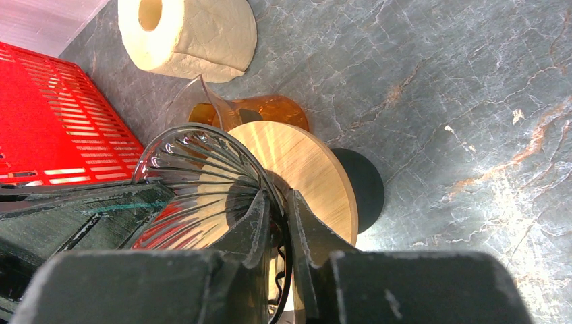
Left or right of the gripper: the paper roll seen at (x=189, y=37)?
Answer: The answer is left.
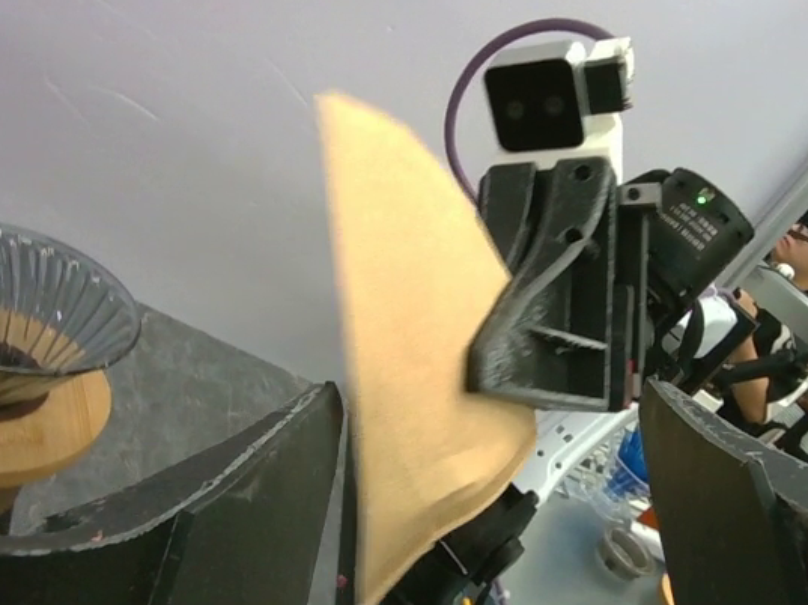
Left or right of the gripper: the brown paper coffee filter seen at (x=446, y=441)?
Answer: The answer is left.
